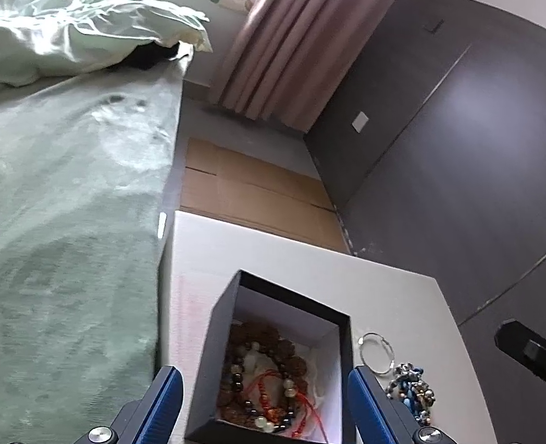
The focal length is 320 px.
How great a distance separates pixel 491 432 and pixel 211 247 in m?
0.46

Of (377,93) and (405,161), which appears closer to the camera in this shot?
(405,161)

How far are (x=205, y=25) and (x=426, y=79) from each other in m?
1.05

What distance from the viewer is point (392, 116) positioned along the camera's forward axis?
4.077ft

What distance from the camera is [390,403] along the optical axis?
82 mm

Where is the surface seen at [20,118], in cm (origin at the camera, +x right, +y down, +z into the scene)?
(-33.6, -16.4, 32.4)

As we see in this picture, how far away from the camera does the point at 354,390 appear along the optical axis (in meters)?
0.10

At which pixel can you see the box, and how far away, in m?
(227,316), 0.203 m

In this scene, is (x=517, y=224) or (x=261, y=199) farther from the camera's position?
(x=261, y=199)

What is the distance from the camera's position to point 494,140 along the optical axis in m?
0.79

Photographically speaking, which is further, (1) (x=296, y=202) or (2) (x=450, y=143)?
(1) (x=296, y=202)

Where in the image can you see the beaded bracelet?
[261, 392]

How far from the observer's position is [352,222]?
4.316 ft

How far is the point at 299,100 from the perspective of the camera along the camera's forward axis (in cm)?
167.0

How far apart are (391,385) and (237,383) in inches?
7.24

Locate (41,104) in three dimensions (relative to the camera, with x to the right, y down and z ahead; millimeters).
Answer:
(-332, -195, 364)

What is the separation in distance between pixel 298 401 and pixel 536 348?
0.17 metres

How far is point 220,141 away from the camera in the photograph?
1442 millimetres

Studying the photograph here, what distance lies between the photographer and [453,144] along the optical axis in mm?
936
